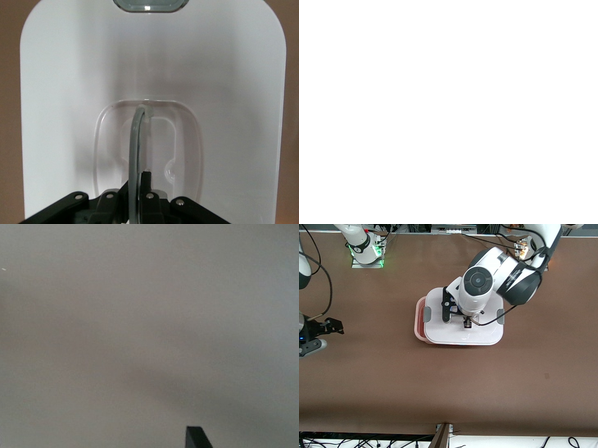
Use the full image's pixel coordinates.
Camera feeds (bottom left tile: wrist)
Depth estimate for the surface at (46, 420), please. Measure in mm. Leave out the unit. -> 550
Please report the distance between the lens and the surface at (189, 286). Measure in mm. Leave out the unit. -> 486
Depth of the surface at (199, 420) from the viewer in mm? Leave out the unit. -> 550
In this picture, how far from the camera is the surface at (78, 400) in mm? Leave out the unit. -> 540
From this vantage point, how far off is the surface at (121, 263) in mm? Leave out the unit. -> 474
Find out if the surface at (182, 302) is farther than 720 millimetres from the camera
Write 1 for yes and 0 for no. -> 0
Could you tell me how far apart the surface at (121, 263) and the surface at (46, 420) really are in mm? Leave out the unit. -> 304
